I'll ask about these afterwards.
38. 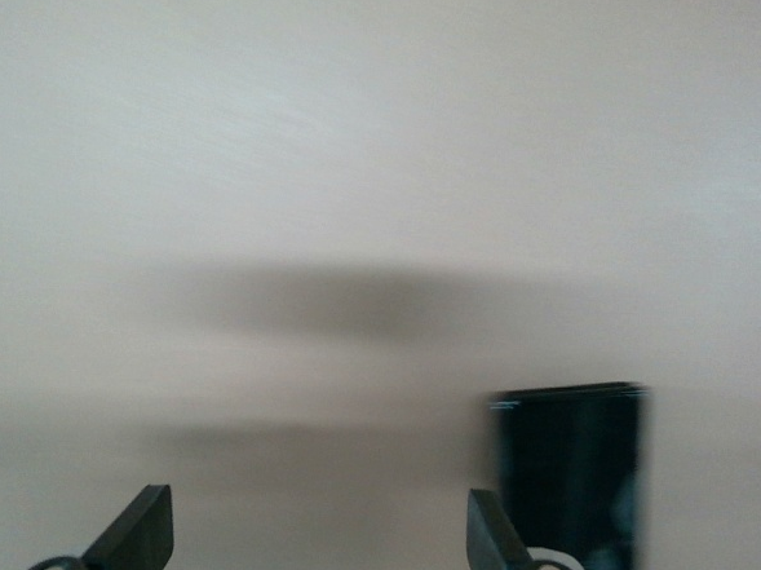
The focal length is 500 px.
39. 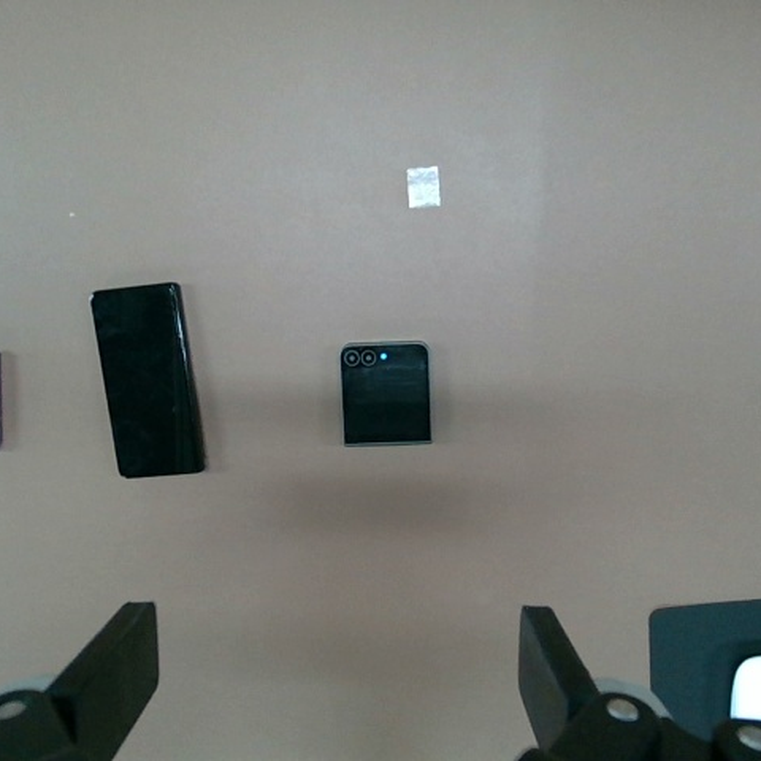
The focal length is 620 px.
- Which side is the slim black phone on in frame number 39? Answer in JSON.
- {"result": "left"}
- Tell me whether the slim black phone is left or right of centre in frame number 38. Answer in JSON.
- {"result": "right"}
